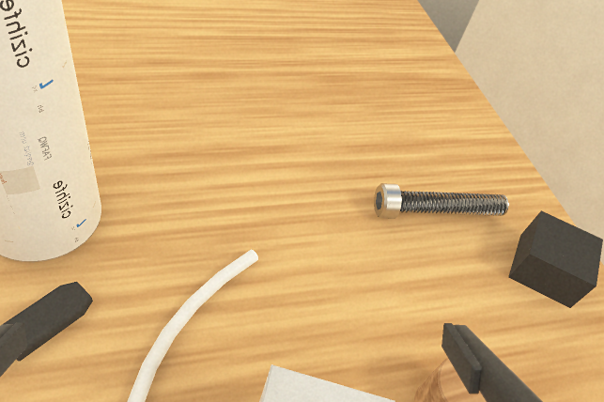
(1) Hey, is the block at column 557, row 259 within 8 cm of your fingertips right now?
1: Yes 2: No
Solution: 2
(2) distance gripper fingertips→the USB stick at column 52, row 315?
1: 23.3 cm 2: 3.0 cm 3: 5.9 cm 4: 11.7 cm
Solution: 4
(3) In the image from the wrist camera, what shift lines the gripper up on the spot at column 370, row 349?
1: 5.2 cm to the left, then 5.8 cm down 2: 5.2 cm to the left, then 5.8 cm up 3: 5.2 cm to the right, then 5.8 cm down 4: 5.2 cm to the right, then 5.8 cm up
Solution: 3
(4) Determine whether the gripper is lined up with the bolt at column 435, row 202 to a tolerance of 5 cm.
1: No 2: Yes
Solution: 1
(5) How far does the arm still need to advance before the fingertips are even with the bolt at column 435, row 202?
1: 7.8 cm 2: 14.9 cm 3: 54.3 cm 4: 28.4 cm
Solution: 2
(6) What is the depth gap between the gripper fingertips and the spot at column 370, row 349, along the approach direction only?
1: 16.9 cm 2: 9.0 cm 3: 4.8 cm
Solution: 2
